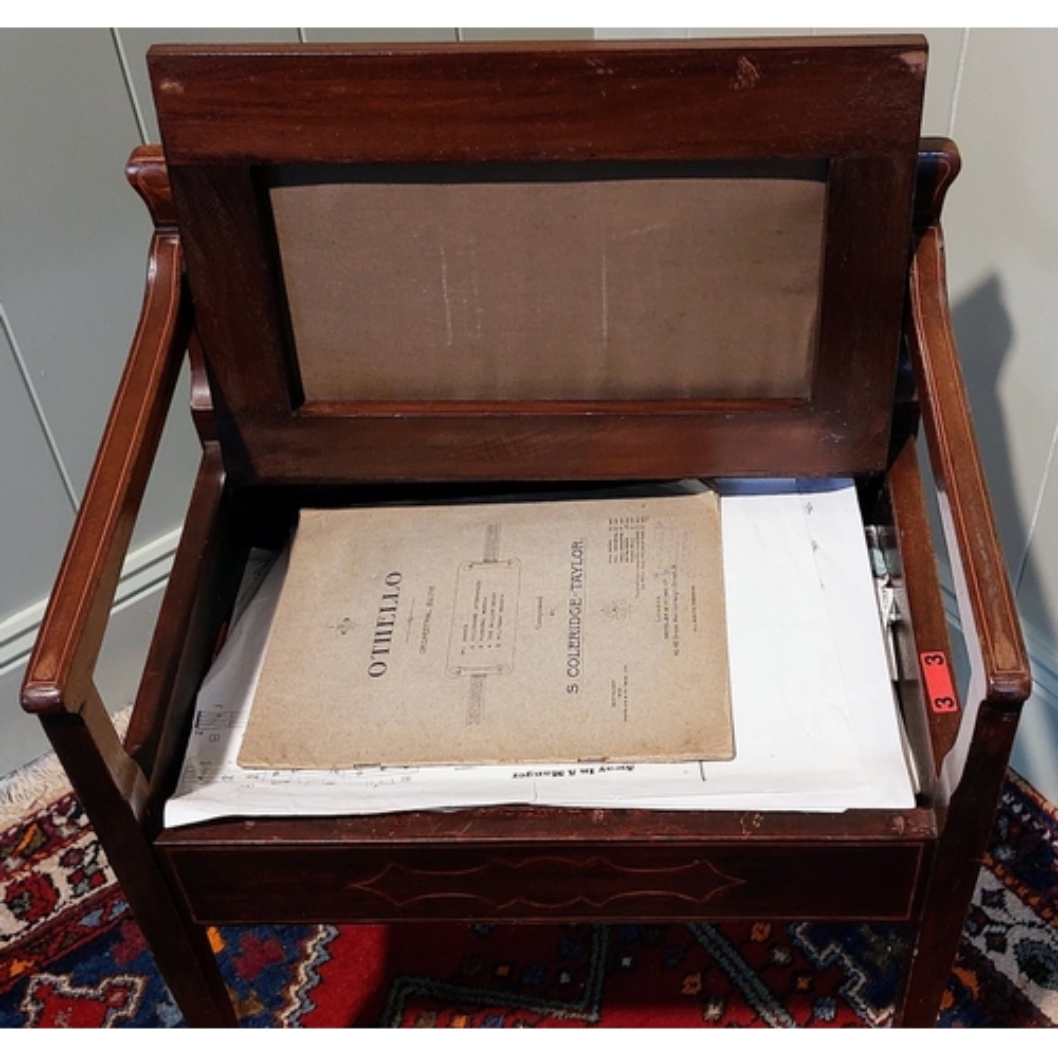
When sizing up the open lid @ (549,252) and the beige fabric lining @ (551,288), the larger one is the open lid.
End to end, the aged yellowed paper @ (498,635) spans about 0.30 meters.
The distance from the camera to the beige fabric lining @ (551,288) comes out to 1.29 meters.
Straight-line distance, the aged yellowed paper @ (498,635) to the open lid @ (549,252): 0.25 meters.
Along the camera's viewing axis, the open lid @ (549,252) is 1.28 meters out.
